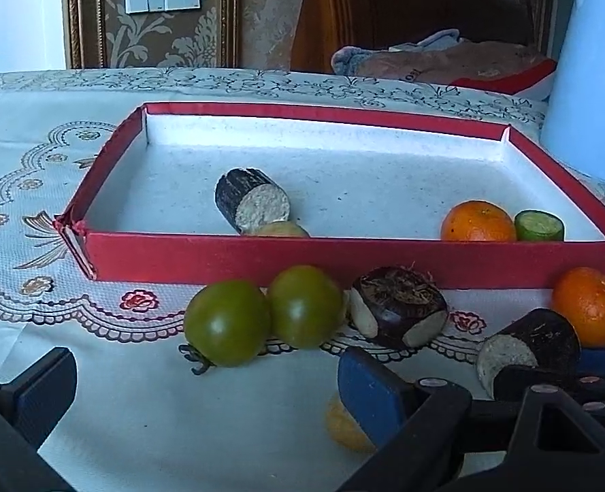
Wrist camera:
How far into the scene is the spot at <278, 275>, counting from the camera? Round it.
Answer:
21 cm
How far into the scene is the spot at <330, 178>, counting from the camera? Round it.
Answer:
36 cm
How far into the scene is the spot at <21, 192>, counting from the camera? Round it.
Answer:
30 cm
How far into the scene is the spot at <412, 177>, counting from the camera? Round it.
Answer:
37 cm
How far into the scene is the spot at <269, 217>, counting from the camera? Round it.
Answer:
27 cm
